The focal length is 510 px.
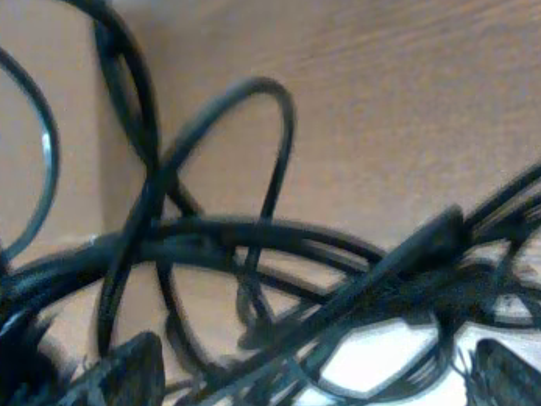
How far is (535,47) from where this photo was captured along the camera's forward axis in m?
0.273

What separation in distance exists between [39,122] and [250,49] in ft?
1.565

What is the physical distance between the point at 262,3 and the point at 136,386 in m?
0.464

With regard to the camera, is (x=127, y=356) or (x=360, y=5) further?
(x=360, y=5)

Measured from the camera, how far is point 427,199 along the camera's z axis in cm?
34.4

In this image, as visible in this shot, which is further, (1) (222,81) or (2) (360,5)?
(1) (222,81)

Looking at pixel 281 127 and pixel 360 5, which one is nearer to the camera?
pixel 360 5

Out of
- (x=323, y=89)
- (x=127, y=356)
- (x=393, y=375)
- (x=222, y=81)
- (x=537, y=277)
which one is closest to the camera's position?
(x=127, y=356)

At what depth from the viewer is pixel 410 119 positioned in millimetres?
351

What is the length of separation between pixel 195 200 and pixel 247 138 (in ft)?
0.450

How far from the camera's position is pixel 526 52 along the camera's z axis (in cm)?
27.8

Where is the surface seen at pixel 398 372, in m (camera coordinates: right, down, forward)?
(0.097, 0.126, 0.377)

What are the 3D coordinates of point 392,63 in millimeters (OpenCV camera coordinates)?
(90, -103, 361)

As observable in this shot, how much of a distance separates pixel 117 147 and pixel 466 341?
0.646 meters

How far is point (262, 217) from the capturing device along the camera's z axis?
0.510 m

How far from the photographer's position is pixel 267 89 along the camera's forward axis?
1.611 ft

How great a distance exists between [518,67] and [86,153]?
74.9 cm

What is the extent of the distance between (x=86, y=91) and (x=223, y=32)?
0.418 meters

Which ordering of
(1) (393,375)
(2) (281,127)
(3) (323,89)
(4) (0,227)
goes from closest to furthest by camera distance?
(1) (393,375), (3) (323,89), (2) (281,127), (4) (0,227)

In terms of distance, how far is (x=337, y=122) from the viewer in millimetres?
414

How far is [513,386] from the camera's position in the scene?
73 mm

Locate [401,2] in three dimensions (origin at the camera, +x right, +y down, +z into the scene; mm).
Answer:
(95, -145, 350)

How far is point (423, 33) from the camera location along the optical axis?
1.103 feet
